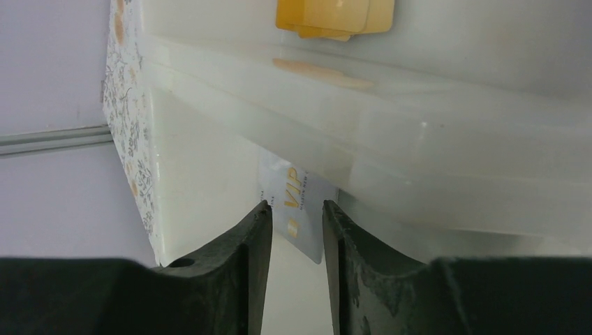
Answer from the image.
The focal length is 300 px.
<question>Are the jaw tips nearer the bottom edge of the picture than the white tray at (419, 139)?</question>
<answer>yes</answer>
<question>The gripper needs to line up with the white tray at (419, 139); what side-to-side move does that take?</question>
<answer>right by 21 millimetres</answer>
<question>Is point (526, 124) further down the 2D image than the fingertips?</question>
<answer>no</answer>
